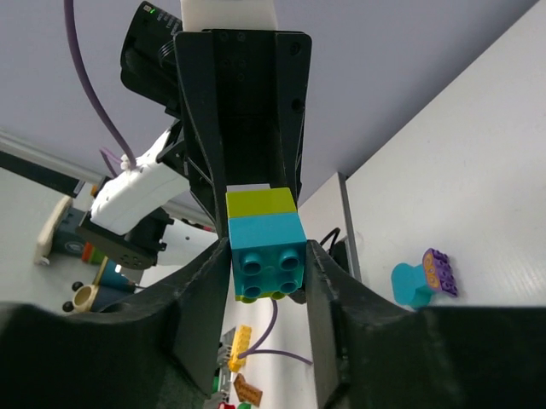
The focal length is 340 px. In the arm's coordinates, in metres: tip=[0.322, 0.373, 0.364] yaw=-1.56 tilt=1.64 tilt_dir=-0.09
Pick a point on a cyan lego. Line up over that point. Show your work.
Cyan lego: pixel (266, 247)
Spot straight below the gripper: (267, 244)
Gap right in the picture ≈ 0.008 m
Gap up in the picture ≈ -0.009 m
Picture right, in the arm's axes = (cos(yaw), sin(yaw)) = (cos(-1.56), sin(-1.56)) = (0.011, -1.000)
Picture up, in the arm's axes = (-sin(yaw), cos(yaw)) = (1.000, 0.011)
Move = gap right · picture right + gap up · picture up = 0.008 · (0.011, -1.000) + (-0.009) · (1.000, 0.011) = (-0.009, -0.008) m
New position = tip + move = (0.322, 0.373) + (-0.009, -0.008) = (0.313, 0.365) m
Distance to move = √((-0.009)² + (-0.008)²) = 0.012 m
Lined up to begin with (within 0.02 m)? 0.012 < 0.02, so yes
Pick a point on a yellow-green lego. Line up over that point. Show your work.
Yellow-green lego: pixel (260, 203)
Spot straight below the gripper: (267, 244)
Gap right in the picture ≈ 0.006 m (measured in the arm's xy plane; from this camera angle, the point appears left of the landing spot)
Gap up in the picture ≈ 0.017 m
Picture right, in the arm's axes = (cos(yaw), sin(yaw)) = (cos(-1.56), sin(-1.56)) = (0.011, -1.000)
Picture up, in the arm's axes = (-sin(yaw), cos(yaw)) = (1.000, 0.011)
Move = gap right · picture right + gap up · picture up = 0.006 · (0.011, -1.000) + 0.017 · (1.000, 0.011) = (0.017, -0.006) m
New position = tip + move = (0.322, 0.373) + (0.017, -0.006) = (0.339, 0.367) m
Distance to move = √(0.017² + (-0.006)²) = 0.018 m
Lined up to begin with (within 0.02 m)? 0.018 < 0.02, so yes
